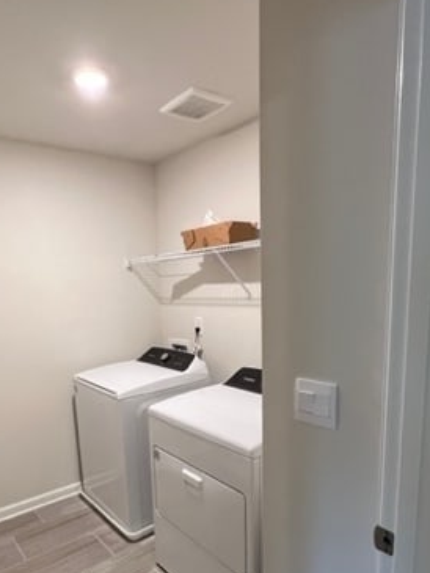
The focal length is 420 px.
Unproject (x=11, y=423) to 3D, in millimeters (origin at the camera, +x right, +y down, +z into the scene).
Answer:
(-1307, 882, 2497)

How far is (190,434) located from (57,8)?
1591mm

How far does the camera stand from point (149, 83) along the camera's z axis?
2030 millimetres

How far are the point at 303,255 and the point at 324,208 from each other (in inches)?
4.9

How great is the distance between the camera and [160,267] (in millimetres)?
3152

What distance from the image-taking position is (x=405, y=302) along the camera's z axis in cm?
86

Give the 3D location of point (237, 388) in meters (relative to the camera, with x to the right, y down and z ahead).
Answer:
(0.12, 0.57, 2.26)

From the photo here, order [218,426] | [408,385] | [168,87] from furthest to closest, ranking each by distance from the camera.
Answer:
[168,87] > [218,426] > [408,385]

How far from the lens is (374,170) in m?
1.01

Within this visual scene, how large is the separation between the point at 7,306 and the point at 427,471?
7.99ft

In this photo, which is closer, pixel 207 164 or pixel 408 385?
pixel 408 385

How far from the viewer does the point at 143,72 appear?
193cm

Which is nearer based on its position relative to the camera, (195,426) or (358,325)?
(358,325)

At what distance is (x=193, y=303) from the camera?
2898 mm

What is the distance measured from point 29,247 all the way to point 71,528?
179cm

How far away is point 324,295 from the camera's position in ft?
3.61

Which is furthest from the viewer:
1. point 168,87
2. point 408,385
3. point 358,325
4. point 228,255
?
point 228,255

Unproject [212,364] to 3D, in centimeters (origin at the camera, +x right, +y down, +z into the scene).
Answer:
(-2, 53, 272)

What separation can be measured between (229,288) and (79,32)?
4.76 ft

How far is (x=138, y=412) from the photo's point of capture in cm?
227

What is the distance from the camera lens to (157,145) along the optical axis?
9.35 ft

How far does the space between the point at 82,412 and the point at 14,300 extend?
831 millimetres
